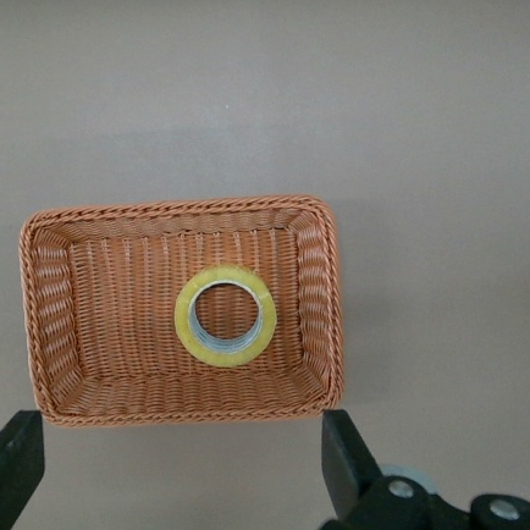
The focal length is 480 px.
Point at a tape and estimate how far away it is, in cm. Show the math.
Position in the image: (216, 352)
Edge pixels: (175, 316), (276, 316)
Span in pixels = 276 - 175 = 101 px
Real span ≈ 11.1 cm
Depth = focal length × real span / span in pixels = 480 × 11.1 / 101 = 52.8 cm
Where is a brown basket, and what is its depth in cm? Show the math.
Position in the image: (105, 268)
Edge pixels: (25, 320), (340, 304)
Span in pixels = √((340 - 25)² + (320 - 304)²) = 315 px
Real span ≈ 33.9 cm
Depth = focal length × real span / span in pixels = 480 × 33.9 / 315 = 51.7 cm
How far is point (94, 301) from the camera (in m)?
0.569
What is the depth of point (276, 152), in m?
0.558
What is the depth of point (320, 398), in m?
0.509
